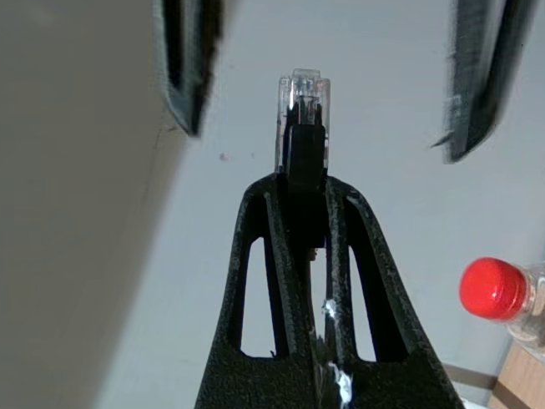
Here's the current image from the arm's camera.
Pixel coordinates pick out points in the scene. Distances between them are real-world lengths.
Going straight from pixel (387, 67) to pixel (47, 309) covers 36.1 centimeters.
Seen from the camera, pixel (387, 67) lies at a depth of 48.1 centimeters.
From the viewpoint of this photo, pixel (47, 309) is 44.8 centimeters away.
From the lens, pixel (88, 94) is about 43.7 centimeters away.
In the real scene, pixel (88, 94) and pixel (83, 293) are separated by 16.6 centimeters, point to point.
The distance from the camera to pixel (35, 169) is 43.5 centimeters.
